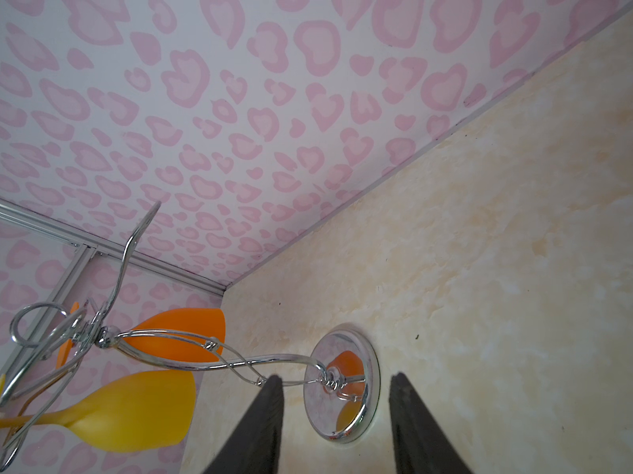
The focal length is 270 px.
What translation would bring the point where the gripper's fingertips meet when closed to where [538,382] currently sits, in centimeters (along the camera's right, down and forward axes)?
(20.8, 8.0, 14.6)

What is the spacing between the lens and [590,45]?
331 millimetres

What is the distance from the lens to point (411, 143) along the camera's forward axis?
1.682ft

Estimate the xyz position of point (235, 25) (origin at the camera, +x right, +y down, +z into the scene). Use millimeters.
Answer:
(-116, -289, 398)

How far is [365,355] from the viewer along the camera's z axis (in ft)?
1.25

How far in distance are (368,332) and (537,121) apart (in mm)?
370

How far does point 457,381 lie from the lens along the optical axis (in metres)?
0.29

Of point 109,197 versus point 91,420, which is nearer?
point 91,420

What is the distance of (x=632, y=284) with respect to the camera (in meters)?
0.22

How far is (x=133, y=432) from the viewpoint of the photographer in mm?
287

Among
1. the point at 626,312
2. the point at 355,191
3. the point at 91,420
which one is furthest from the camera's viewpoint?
the point at 355,191

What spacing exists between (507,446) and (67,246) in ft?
3.38

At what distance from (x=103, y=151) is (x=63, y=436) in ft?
2.01

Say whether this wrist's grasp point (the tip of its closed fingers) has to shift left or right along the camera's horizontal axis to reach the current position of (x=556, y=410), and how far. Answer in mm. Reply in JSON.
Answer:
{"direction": "right", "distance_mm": 211}

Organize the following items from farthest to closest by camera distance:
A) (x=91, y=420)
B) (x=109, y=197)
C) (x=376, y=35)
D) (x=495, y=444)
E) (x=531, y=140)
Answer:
(x=109, y=197), (x=376, y=35), (x=531, y=140), (x=91, y=420), (x=495, y=444)

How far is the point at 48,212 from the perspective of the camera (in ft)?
2.42

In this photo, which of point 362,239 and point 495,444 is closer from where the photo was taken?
point 495,444

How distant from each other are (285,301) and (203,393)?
37.1 centimetres

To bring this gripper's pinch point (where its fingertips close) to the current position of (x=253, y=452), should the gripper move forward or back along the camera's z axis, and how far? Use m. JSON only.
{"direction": "back", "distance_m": 0.030}

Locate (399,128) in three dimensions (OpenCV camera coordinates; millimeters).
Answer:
(158, -192, 491)

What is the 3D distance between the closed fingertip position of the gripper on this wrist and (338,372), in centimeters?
33.4

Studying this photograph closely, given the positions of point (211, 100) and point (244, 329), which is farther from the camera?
point (244, 329)

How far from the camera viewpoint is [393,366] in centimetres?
35.9

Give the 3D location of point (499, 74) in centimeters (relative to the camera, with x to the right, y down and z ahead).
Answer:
(29.4, -24.4, 40.7)

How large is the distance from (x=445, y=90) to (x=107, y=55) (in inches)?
21.69

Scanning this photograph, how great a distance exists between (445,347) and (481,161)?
0.852ft

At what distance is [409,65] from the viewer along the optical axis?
0.41 metres
